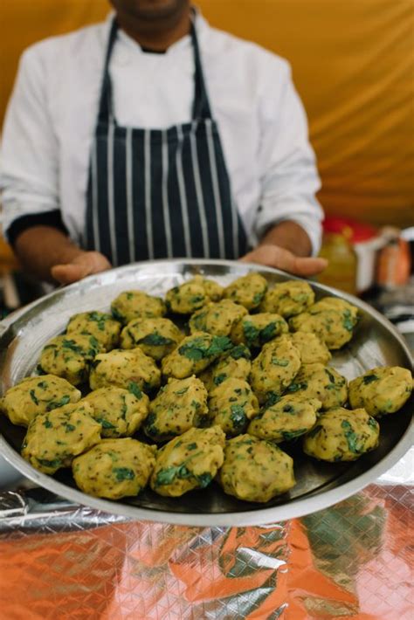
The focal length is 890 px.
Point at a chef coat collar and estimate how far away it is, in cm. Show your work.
Pixel: (175, 45)
Edges: (107, 35), (208, 32)
Span in pixels = √((208 - 107)² + (35 - 32)²) = 101 px
True span ≈ 20.6 cm
Distance from the camera = focal length · true span / span in pixels = 890 · 20.6 / 101 = 181.5 cm
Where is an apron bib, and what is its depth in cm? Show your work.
Pixel: (161, 184)
Edges: (113, 20), (178, 256)
Span in pixels = √((178 - 113)² + (256 - 20)²) = 245 px
True span ≈ 49.1 cm
Distance from the camera = focal length · true span / span in pixels = 890 · 49.1 / 245 = 178.4 cm
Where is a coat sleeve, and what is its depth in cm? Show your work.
Pixel: (286, 160)
Edges: (278, 62), (313, 252)
Span in pixels = √((313 - 278)² + (252 - 62)²) = 193 px
True span ≈ 40.2 cm
Distance from the camera = focal length · true span / span in pixels = 890 · 40.2 / 193 = 185.4 cm
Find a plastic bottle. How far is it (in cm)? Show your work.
Pixel: (339, 261)
Edges: (336, 233), (342, 290)
Span in pixels = √((342 - 336)² + (290 - 233)²) = 57 px
True span ≈ 14.4 cm
Distance from the camera = focal length · true span / span in pixels = 890 · 14.4 / 57 = 224.8 cm
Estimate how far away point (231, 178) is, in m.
1.85
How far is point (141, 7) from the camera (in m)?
1.69
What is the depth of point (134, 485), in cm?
121.3
